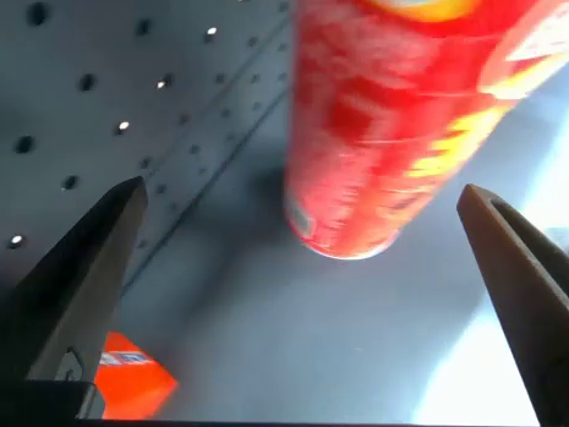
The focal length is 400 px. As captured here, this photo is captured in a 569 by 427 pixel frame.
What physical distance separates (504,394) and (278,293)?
0.391ft

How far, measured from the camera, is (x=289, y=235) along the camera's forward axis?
8.57 inches

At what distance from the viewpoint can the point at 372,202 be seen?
5.65 inches

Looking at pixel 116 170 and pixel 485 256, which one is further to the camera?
pixel 116 170

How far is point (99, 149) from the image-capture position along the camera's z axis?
0.133 metres

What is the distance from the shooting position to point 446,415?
7.52 inches

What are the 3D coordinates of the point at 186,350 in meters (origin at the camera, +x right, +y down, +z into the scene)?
(-0.047, 0.067, 0.193)

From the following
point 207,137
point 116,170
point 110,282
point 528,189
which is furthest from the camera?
point 528,189

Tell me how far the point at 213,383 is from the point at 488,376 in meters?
0.134

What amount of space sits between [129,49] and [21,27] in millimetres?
34

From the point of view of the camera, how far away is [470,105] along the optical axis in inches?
3.80

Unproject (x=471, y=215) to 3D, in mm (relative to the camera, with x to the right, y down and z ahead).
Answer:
(54, 1, 119)

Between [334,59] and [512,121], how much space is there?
212 millimetres

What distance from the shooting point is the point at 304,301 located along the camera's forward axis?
8.11 inches

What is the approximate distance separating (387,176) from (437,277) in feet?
0.364

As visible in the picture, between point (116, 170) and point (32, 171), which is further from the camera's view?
point (116, 170)

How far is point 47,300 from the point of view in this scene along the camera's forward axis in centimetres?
8.0

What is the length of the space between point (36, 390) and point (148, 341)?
140mm

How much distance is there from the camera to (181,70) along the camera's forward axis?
147mm

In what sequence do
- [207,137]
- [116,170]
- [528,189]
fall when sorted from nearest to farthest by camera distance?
1. [116,170]
2. [207,137]
3. [528,189]

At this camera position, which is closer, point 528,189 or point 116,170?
point 116,170

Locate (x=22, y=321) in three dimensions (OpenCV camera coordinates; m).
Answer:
(-0.049, 0.020, 0.073)

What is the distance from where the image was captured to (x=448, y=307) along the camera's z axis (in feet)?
0.689
